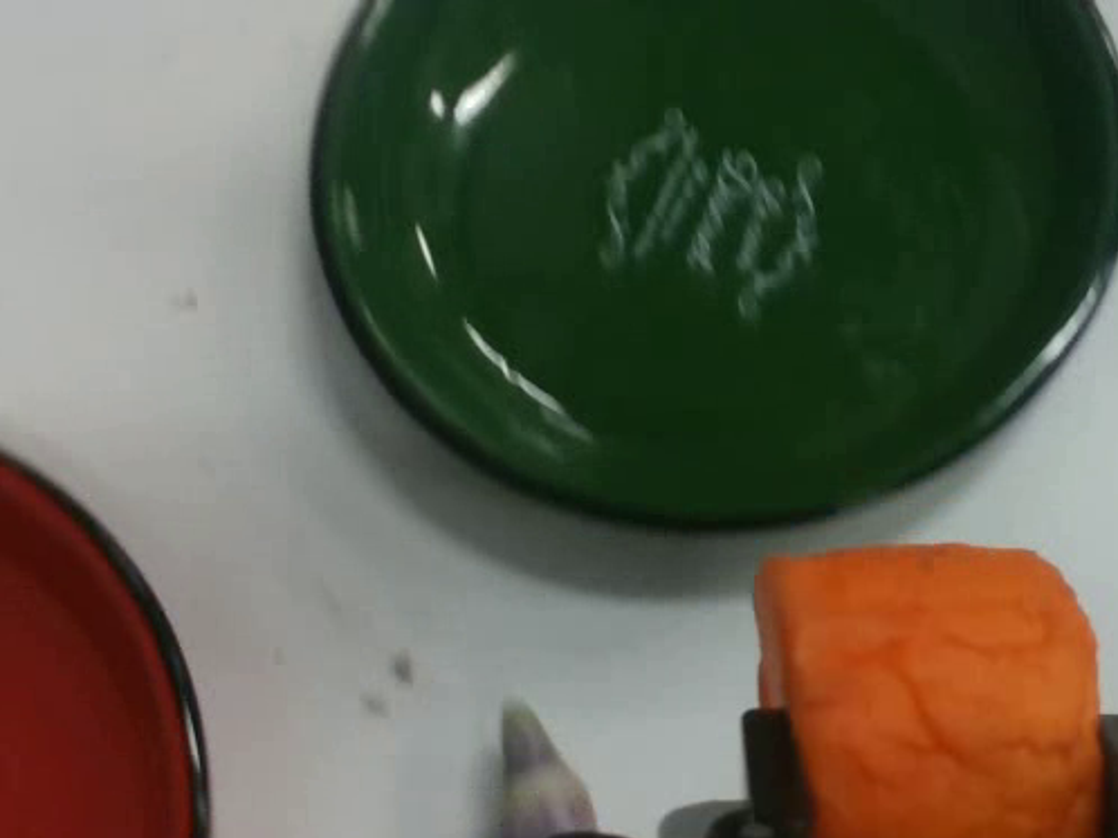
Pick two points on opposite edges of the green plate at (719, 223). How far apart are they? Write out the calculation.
True span ≈ 20.9 cm
Edge pixels: (324, 263), (1112, 263)
Apparent span = 1112 - 324 = 788 px
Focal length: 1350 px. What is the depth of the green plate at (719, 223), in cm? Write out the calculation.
Depth = focal length · true span / apparent span = 1350 · 20.9 / 788 = 35.8 cm
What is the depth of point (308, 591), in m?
0.374
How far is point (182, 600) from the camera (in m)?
0.375
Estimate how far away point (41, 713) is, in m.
0.360
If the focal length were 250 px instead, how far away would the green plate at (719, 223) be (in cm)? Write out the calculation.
Depth = focal length · true span / apparent span = 250 · 20.9 / 788 = 6.6 cm
